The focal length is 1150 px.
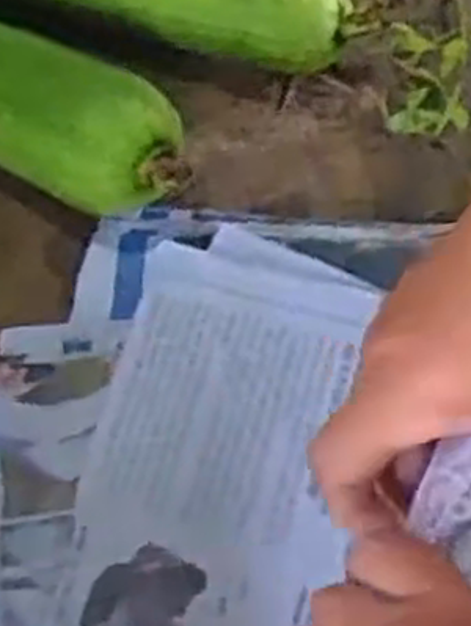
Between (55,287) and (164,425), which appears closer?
(164,425)

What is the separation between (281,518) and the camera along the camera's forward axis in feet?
1.730

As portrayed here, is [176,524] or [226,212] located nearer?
[176,524]

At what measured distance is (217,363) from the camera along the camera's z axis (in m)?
0.557

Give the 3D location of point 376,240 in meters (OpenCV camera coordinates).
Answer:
(0.072, -0.037, 0.588)

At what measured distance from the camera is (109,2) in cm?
63.3

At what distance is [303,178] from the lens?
622 millimetres

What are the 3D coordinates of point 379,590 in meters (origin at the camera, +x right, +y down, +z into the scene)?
(0.040, 0.077, 0.320)

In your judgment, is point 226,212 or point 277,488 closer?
point 277,488

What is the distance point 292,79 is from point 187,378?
19.6 centimetres

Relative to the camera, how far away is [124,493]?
0.533m

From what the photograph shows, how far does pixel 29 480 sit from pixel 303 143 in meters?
0.241

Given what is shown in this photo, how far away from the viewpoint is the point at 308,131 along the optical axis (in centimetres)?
64.1

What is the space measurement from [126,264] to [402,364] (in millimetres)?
281

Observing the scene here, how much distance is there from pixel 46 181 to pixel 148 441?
5.73 inches

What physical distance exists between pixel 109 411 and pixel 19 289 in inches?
3.91

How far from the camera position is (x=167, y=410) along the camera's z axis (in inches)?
21.65

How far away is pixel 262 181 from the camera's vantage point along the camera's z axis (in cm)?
61.9

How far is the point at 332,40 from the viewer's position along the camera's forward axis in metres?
0.598

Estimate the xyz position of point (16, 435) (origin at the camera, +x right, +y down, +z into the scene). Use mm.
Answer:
(-104, 58, 545)

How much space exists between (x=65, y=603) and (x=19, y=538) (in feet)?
0.122
